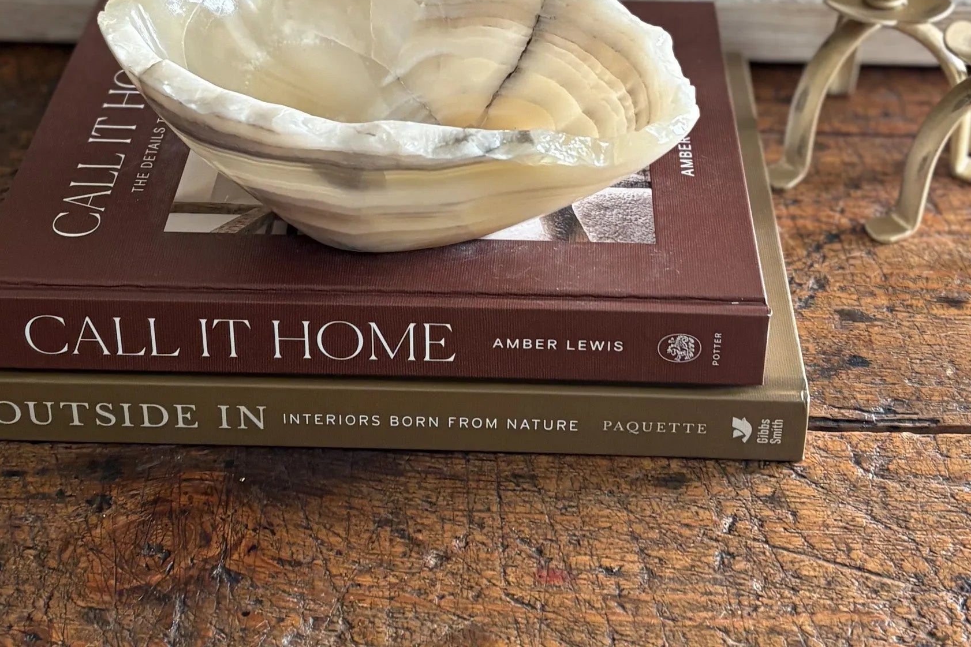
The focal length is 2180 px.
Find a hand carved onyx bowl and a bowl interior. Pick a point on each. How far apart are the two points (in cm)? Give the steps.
Hand carved onyx bowl: pixel (396, 88), depth ≈ 81.0 cm
Bowl interior: pixel (404, 40), depth ≈ 81.1 cm
Difference in the image plane ≈ 1.8 cm
Depth difference = 81.1 - 81.0 = 0.1 cm
Distance = √(difference in the image plane² + depth difference²) = √(1.8² + 0.1²) = 1.8 cm
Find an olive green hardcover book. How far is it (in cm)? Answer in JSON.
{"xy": [422, 399], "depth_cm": 73.8}
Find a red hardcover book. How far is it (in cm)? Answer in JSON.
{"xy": [333, 310], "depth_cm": 73.0}
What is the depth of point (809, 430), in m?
0.753
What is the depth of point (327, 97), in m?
0.810
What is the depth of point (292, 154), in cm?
69.9
